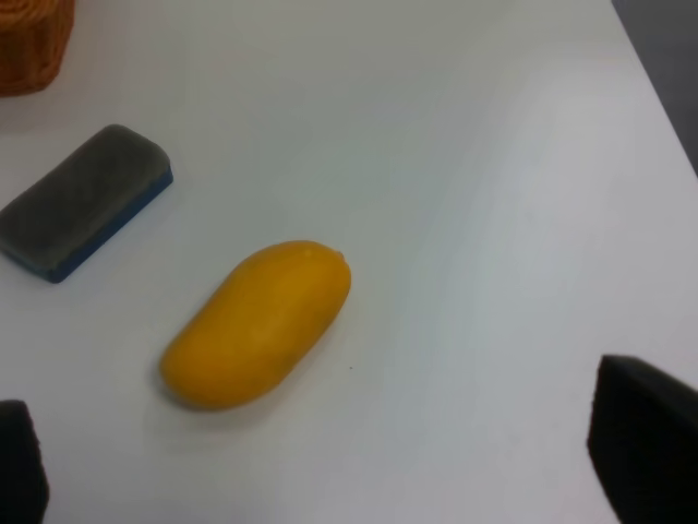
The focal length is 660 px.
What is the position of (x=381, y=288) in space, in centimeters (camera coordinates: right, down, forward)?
(1.2, 1.0, 30.5)

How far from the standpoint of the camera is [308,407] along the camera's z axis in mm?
276

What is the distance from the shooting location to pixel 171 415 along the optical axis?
268 millimetres

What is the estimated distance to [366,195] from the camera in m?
0.327

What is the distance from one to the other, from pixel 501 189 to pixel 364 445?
0.483ft

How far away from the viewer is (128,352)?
0.919ft

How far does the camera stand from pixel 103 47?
34.9 cm

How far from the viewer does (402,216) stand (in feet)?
1.062

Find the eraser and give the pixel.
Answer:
(85, 200)

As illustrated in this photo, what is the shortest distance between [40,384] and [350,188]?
0.163 meters

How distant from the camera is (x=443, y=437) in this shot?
0.277 metres

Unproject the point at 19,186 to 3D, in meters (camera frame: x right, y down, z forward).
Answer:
(-0.157, -0.037, 0.312)

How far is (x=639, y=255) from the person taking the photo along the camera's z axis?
0.327 metres

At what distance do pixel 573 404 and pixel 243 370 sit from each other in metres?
0.145

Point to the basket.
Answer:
(34,43)

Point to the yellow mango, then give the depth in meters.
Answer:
[257, 323], 0.253 meters
